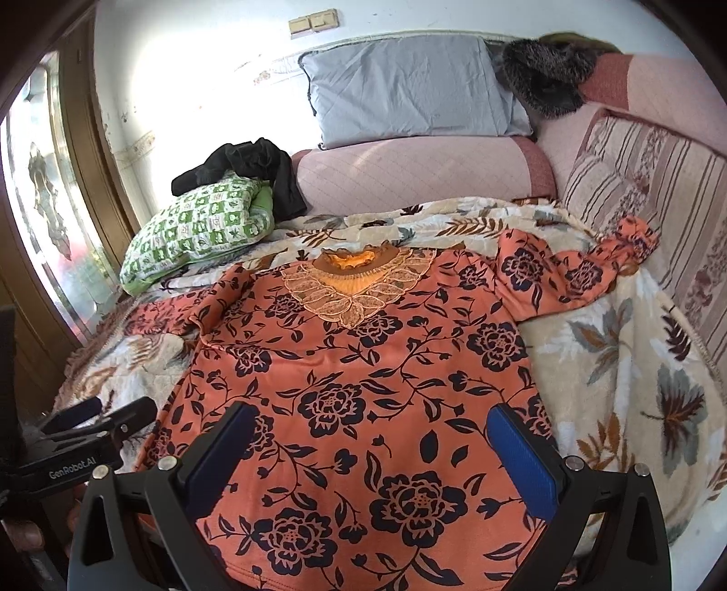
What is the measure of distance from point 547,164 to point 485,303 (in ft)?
1.888

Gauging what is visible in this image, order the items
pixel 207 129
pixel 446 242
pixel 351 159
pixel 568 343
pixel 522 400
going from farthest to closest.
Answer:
pixel 207 129
pixel 351 159
pixel 446 242
pixel 568 343
pixel 522 400

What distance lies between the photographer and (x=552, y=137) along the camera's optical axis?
1.882 feet

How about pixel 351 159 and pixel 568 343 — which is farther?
pixel 351 159

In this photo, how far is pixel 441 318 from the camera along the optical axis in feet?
1.193

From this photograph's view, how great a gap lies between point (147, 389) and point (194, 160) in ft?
3.189

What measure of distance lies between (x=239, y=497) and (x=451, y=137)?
857 millimetres

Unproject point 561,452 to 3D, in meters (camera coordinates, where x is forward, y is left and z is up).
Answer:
(0.194, -0.180, -0.123)

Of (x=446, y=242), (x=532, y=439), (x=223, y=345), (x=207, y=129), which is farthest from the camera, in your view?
(x=207, y=129)

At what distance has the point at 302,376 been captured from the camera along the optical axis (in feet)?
1.066

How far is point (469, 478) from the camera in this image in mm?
201

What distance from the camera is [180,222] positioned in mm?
559

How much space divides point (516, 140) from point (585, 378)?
2.271 feet

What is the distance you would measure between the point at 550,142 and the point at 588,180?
0.787ft

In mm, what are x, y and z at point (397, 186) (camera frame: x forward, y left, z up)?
(631, -70, 330)

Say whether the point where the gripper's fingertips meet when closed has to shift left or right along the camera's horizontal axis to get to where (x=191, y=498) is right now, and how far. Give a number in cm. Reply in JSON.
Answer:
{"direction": "left", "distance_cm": 5.3}

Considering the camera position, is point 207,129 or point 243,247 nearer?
point 243,247

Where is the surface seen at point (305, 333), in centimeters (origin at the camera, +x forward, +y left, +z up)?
(38.9, 8.9, -1.9)

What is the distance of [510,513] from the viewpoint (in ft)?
0.552

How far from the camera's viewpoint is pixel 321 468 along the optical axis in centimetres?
22.9

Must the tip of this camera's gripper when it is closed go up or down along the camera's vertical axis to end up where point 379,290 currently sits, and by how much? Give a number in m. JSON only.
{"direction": "up", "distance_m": 0.083}

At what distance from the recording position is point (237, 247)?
62.4cm

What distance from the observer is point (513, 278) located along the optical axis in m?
0.356

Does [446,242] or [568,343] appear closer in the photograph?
[568,343]

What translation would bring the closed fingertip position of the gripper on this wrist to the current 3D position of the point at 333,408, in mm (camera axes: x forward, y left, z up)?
(152, 38, -55)

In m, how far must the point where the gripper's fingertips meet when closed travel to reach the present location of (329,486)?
0.144

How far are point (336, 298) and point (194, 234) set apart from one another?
436mm
